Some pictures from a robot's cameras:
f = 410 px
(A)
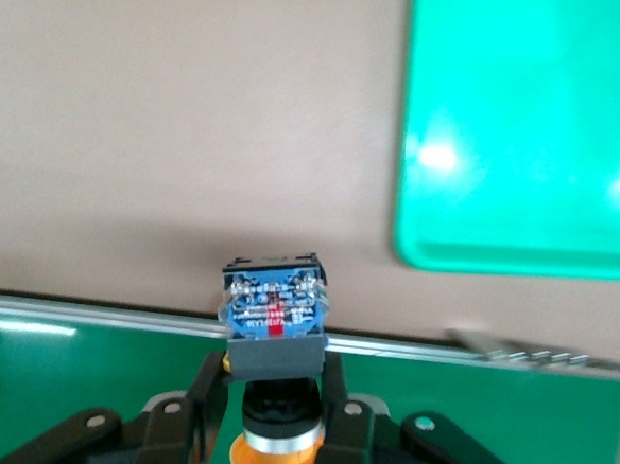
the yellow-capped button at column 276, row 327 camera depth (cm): 13.6
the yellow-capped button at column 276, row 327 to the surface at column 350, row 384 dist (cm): 16.8
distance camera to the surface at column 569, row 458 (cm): 29.7
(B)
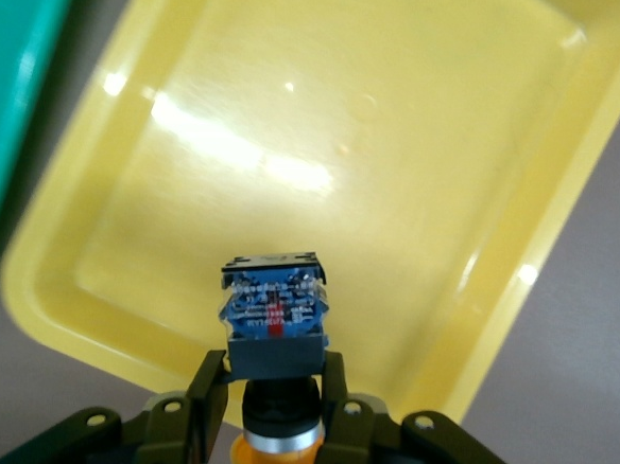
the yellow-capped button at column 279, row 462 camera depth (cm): 14.2
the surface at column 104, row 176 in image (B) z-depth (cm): 22.0
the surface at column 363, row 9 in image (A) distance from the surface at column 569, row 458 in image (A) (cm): 36.9
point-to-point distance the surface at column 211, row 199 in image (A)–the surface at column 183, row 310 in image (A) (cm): 9.6
